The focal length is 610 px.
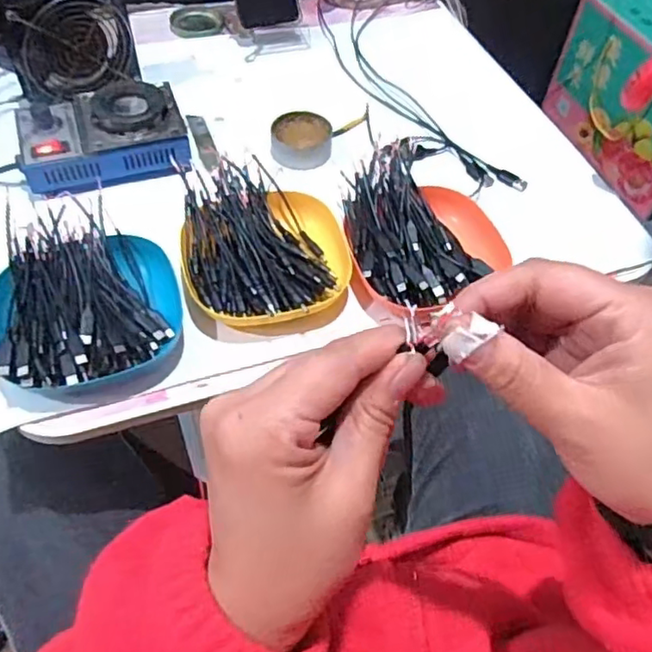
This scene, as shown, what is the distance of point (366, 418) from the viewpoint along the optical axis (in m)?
0.230

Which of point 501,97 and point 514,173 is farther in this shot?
point 501,97

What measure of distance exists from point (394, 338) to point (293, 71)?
59.7cm

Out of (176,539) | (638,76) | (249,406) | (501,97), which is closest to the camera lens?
(249,406)

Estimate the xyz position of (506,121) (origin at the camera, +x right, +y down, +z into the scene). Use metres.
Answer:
(0.206, -0.234, 0.680)

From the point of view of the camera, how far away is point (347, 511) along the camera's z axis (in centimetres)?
21.8

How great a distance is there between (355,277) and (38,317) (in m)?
0.247

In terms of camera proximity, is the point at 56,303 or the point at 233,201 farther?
the point at 233,201

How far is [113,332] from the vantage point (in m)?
0.469

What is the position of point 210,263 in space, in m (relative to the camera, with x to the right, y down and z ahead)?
(-0.097, -0.053, 0.522)

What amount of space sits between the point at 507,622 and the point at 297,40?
685 mm

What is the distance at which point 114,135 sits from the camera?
1.926 feet

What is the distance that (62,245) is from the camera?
51.0 cm

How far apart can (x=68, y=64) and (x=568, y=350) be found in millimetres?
604

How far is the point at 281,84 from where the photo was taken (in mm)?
716

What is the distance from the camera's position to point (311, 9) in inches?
31.71

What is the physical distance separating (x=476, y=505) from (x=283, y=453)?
13.77 inches

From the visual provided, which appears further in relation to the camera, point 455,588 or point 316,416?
point 455,588

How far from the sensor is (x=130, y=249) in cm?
52.4

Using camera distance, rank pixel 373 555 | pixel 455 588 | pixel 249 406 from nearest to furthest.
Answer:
1. pixel 249 406
2. pixel 455 588
3. pixel 373 555

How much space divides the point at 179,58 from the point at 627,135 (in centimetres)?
71.3

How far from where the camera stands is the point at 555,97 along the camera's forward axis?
109.7 centimetres

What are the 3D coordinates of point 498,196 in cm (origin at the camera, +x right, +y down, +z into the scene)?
(17.7, -13.3, 61.8)
